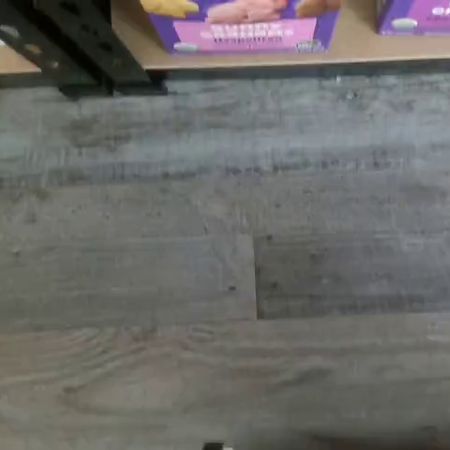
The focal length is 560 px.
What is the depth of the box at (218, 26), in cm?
42.2
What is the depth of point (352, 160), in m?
0.562
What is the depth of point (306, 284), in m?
0.559
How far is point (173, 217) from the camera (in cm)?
56.6
